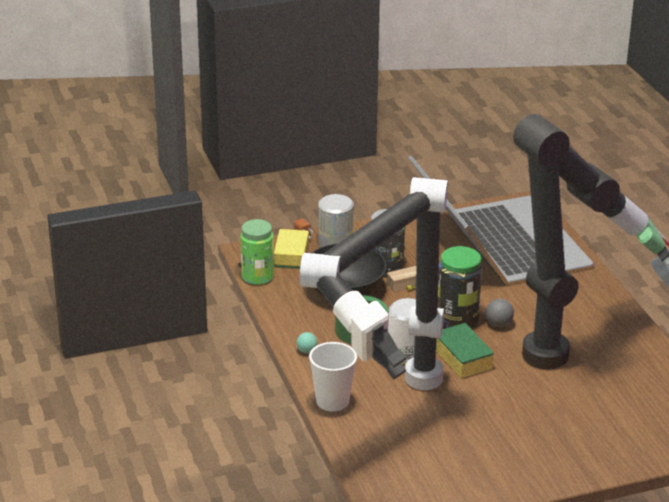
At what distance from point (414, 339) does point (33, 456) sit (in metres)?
1.607

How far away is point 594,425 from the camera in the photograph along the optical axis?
301.0 cm

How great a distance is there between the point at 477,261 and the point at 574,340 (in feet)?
0.826

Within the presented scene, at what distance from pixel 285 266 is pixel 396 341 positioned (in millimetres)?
403

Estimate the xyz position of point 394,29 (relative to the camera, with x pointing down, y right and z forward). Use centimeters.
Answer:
(-83.7, 22.6, 622.5)

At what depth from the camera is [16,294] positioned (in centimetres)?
500.9

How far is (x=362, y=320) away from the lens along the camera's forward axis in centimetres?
259.3

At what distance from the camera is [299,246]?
3.449m

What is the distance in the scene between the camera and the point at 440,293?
10.600ft

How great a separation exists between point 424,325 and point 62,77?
3523 mm

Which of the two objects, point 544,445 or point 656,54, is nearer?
point 544,445

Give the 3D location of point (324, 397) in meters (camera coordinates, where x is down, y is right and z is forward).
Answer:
(0.270, -0.019, 3.023)

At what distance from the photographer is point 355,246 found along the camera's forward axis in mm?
2719

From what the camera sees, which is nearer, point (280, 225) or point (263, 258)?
point (263, 258)

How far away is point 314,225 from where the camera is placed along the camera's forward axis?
5.355 m

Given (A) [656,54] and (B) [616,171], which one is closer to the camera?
(B) [616,171]

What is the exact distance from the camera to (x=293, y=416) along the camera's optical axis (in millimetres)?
4515
